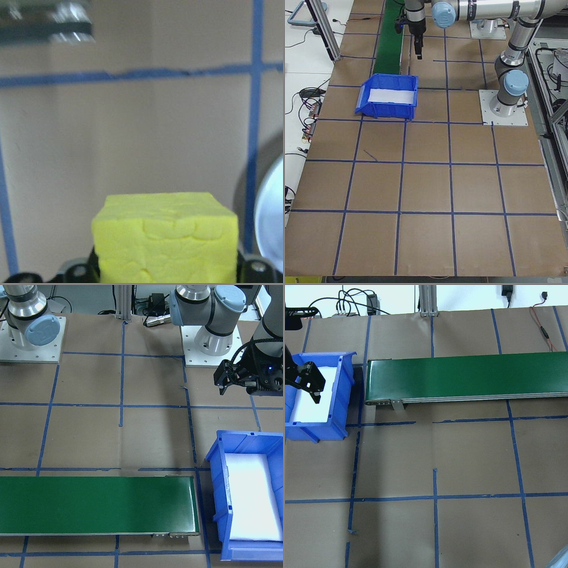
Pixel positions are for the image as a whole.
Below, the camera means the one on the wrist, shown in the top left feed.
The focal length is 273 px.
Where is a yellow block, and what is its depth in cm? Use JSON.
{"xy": [167, 237], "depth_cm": 11.4}
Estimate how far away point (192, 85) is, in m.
0.27
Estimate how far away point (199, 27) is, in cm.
25.6
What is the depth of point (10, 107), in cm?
26.4
